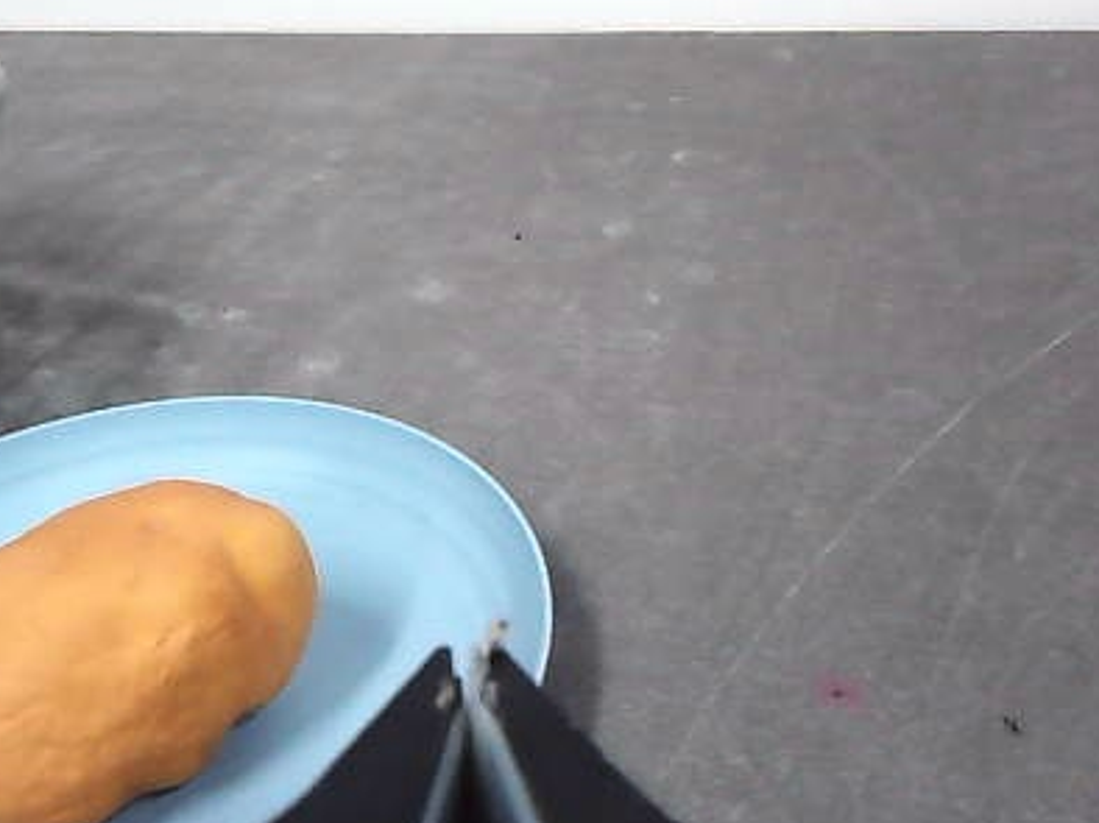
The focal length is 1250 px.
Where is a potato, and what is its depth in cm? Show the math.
Pixel: (104, 654)
Edges: (27, 531), (161, 791)
Span in pixels = √((161 - 27)² + (791 - 531)²) = 292 px
True span ≈ 6.2 cm
Distance = focal length · true span / span in pixels = 1250 · 6.2 / 292 = 26.5 cm
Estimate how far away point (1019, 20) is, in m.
0.695
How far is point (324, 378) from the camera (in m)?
0.433
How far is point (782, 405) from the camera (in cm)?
39.5
